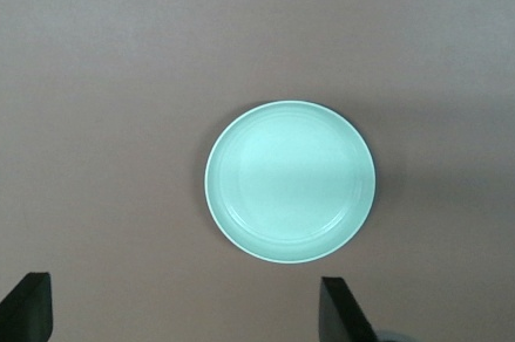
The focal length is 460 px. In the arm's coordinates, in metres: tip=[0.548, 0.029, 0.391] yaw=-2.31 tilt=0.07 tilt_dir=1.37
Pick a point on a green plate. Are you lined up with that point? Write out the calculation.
Green plate: at (291, 180)
Going straight down, the gripper lands at: (228, 138)
Error right in the picture ≈ 0.077 m
Error up in the picture ≈ -0.056 m
Picture right, in the arm's axes = (cos(yaw), sin(yaw)) = (cos(-2.31), sin(-2.31)) = (-0.674, -0.739)
Picture up, in the arm's axes = (-sin(yaw), cos(yaw)) = (0.739, -0.674)
Move = error right × picture right + error up × picture up = 0.077 × (-0.674, -0.739) + (-0.056) × (0.739, -0.674) = (-0.093, -0.019) m
Target = tip + move = (0.548, 0.029) + (-0.093, -0.019) = (0.455, 0.010) m
Distance to move = √((-0.093)² + (-0.019)²) = 0.095 m
Lined up (within 0.02 m)? 0.095 ≥ 0.02, so no
